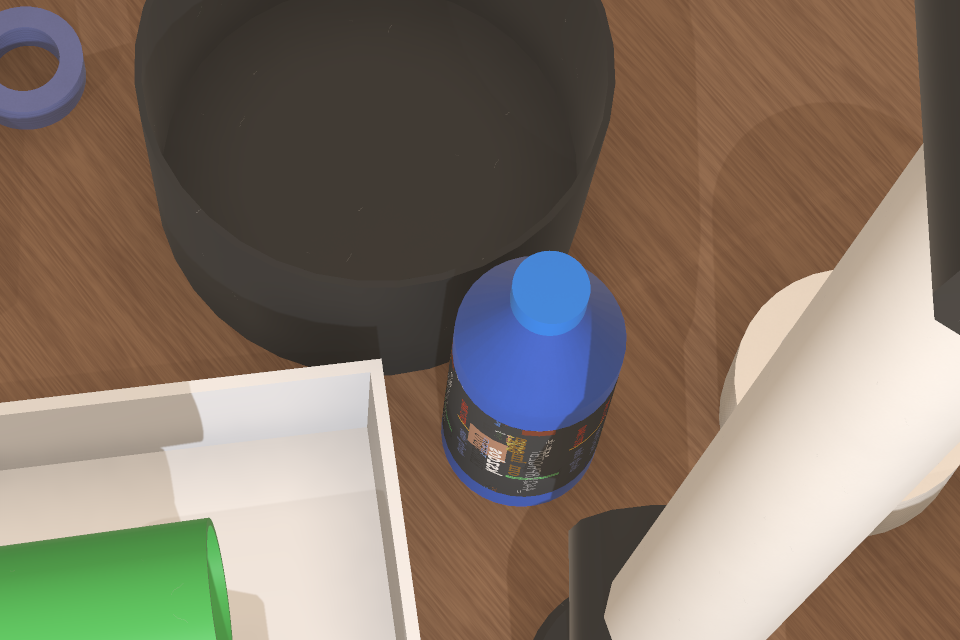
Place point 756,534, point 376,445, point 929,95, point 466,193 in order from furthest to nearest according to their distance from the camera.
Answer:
1. point 466,193
2. point 376,445
3. point 756,534
4. point 929,95

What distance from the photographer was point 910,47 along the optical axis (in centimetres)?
129.4

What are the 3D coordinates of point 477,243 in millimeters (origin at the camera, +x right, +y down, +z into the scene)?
(-1, -34, 1242)

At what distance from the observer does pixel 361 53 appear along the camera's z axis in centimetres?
127.2

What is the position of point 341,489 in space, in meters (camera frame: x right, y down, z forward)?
(-0.060, 0.074, 1.199)

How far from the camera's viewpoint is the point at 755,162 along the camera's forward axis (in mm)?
1268

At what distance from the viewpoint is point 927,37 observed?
2.052ft

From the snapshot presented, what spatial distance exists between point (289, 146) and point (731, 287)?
0.689 ft

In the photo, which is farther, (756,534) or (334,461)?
(334,461)

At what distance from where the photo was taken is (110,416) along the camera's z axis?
1.15 m

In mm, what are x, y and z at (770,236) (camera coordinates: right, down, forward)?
(132, -38, 1256)

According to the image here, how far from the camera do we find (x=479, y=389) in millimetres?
1092

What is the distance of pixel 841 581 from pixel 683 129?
0.22 m

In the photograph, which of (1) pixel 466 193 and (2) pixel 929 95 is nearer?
(2) pixel 929 95

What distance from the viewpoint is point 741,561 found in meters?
0.87

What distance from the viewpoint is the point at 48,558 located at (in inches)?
41.80

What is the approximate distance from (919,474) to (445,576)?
1.421 feet

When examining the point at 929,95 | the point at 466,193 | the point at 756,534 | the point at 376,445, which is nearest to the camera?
the point at 929,95

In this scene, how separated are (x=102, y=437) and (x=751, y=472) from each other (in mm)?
424

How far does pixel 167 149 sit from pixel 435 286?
189mm

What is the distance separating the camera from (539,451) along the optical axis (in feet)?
3.71

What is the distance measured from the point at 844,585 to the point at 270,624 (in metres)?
0.25

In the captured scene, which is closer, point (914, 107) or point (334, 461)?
point (334, 461)
